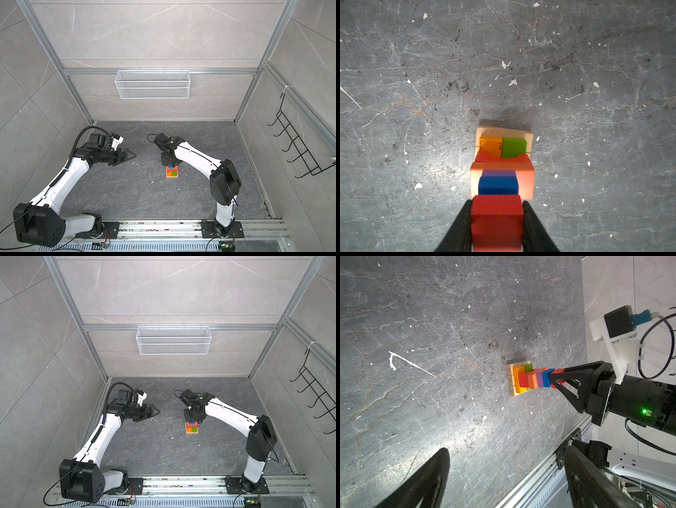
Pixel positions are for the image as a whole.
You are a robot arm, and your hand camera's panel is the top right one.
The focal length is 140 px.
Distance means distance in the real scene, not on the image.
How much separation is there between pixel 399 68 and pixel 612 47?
0.277 metres

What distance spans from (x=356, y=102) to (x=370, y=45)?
0.073 m

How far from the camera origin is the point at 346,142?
18.3 centimetres

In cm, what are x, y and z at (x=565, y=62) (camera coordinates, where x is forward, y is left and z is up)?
(19.0, -7.3, 7.8)

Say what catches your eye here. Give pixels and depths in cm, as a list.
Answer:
- orange bar [490, 144]: 17.1 cm
- red cube [496, 215]: 7.8 cm

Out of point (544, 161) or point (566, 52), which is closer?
point (566, 52)

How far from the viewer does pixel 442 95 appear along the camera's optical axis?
0.184 m

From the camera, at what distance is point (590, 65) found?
0.636 ft

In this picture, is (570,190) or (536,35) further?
(570,190)

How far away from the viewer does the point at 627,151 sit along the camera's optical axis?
0.219 meters

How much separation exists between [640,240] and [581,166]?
0.539ft

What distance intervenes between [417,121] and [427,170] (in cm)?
6.9

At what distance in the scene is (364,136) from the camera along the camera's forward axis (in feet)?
0.604

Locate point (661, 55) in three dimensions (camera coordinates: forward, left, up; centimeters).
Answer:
(20.0, -19.7, 8.6)

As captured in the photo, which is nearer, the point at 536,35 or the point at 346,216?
the point at 536,35

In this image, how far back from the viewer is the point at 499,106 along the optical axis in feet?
0.632

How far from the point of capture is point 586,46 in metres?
0.190

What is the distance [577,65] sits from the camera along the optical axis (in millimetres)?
193
